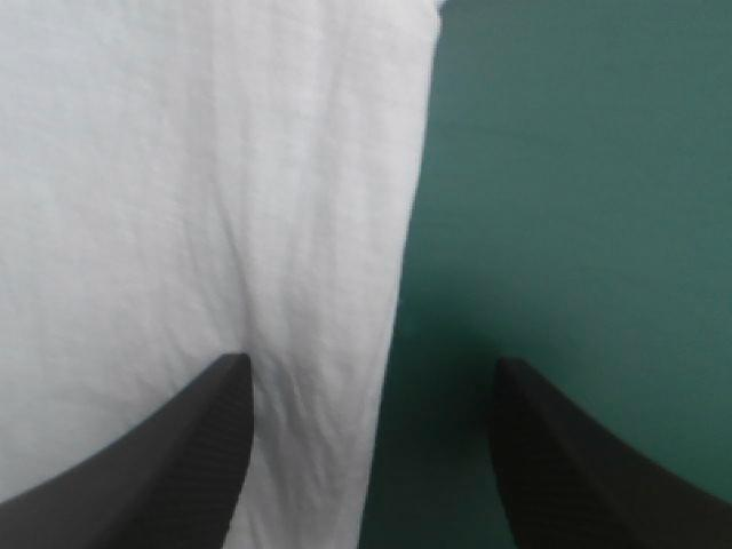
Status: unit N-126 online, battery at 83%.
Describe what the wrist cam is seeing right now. White fabric with a soft fold running down it fills the left side, and a plain dark green surface fills the right. Two dark, blurry gripper fingertips poke in from the bottom. The view is close up and slightly soft.
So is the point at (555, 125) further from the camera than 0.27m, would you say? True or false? False.
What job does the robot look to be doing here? Probably handling or folding white cloth
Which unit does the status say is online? The unit online is N-126.
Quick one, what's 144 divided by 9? 16
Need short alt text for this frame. Gripper fingers over white cloth and a green surface
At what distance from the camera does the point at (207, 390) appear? 0.099m.
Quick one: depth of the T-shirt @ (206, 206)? 0.116m.
